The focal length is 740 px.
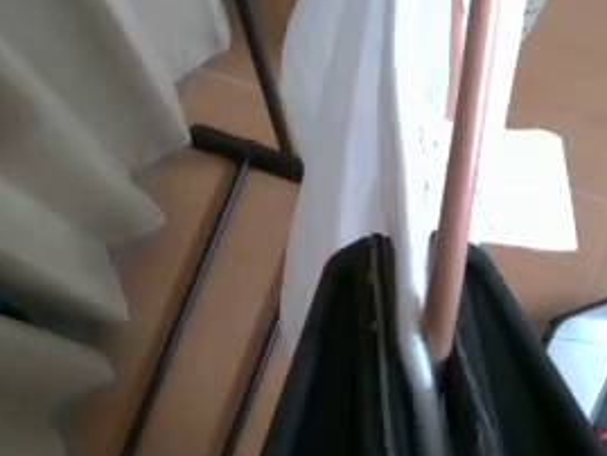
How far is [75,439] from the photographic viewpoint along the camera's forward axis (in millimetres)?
1274

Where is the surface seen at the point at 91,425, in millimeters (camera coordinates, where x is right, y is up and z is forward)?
(-368, -347, 1279)

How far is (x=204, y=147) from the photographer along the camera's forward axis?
140.9 cm

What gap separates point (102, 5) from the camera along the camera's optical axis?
37.45 inches

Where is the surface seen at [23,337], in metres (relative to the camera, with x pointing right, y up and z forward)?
(-0.364, -0.145, 0.975)

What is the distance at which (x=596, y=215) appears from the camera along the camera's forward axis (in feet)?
4.37

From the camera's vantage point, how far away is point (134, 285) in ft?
4.43

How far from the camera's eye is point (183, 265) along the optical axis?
1351 mm

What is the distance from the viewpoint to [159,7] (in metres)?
1.17

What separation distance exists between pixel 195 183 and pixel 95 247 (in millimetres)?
231

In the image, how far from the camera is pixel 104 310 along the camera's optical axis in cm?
121.9

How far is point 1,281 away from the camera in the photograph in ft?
3.17

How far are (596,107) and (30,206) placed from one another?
3.341ft

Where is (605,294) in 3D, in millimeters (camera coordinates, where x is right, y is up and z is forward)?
(549, -121, 1288)

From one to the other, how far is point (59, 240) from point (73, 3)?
348 mm

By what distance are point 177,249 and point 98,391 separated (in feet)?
0.95
